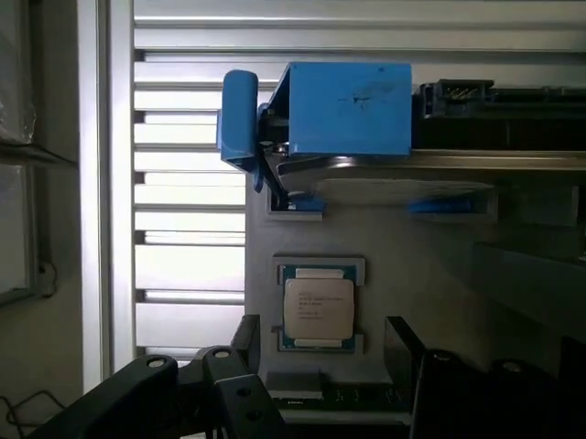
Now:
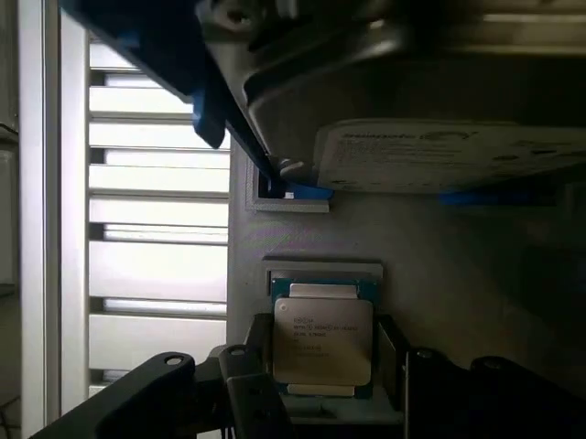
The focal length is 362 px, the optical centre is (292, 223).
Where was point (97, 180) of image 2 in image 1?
[141, 197]
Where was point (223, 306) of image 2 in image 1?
[241, 294]
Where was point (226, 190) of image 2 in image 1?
[243, 203]
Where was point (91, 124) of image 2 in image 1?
[135, 153]
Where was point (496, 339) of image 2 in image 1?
[454, 314]
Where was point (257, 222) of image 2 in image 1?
[268, 228]
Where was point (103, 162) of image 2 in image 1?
[144, 182]
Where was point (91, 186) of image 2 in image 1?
[136, 201]
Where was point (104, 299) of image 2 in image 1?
[146, 291]
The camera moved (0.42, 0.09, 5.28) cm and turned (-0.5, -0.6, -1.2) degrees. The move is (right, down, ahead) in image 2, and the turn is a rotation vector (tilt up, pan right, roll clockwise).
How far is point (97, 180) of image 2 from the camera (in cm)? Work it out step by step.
Same point in image 1: (141, 197)
Lens distortion: small
With the camera's turn undone = (141, 197) rotated by (0.5, 0.6, 1.2) degrees = (146, 191)
Parallax in x = 146 - 97 = 49 px
Pixels from centre = 146 - 292 = -146 px
Depth = (focal length * move right - pixels from centre * move ahead) / parallax = (362 * 0.42 - (-146) * 5.28) / 49 = (152.04 - (-770.88)) / 49 = 922.92 / 49 = 18.8 cm
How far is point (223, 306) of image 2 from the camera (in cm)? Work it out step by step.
Same point in image 1: (241, 294)
Lens distortion: small
With the camera's turn undone = (241, 294) rotated by (0.5, 0.6, 1.2) degrees = (244, 290)
Parallax in x = 244 - 223 = 21 px
Pixels from centre = 244 - 292 = -48 px
Depth = (focal length * move right - pixels from centre * move ahead) / parallax = (362 * 0.42 - (-48) * 5.28) / 21 = (152.04 - (-253.44)) / 21 = 405.48 / 21 = 19.3 cm
